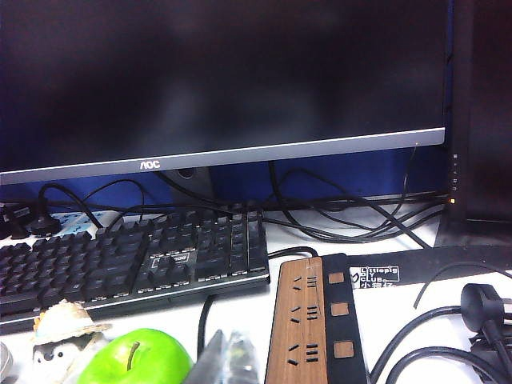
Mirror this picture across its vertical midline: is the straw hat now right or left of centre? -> right
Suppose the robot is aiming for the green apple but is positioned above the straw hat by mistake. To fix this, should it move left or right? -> right
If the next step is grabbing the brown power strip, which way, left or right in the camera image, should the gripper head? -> right
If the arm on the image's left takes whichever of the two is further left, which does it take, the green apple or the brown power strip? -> the green apple
